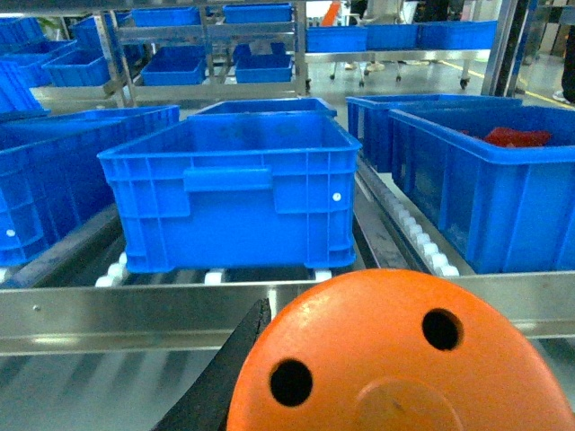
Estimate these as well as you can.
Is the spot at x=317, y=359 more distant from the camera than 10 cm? no
